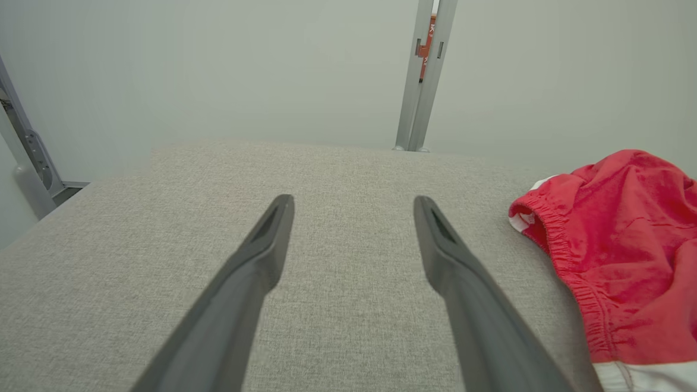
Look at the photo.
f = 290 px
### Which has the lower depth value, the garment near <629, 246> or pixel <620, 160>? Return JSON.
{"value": "garment near <629, 246>"}

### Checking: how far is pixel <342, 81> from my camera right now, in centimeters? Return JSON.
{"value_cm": 68.4}

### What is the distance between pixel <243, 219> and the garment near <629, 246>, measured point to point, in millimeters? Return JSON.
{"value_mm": 334}

